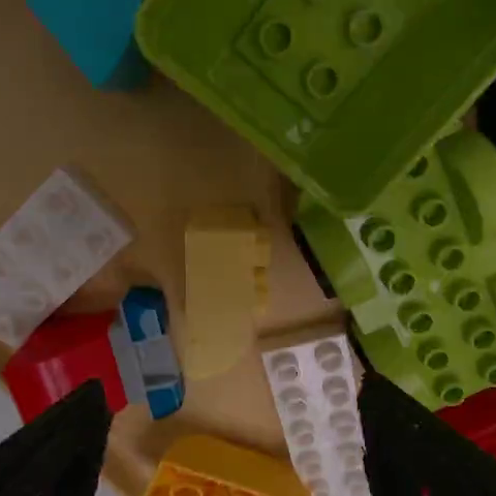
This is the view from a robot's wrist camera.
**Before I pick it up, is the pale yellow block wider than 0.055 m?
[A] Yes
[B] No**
[B] No

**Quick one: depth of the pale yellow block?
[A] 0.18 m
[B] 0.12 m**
[B] 0.12 m

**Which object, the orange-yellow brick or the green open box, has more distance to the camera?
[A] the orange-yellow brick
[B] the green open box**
[A] the orange-yellow brick

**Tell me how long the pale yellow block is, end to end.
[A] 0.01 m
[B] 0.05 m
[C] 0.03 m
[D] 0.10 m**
[B] 0.05 m

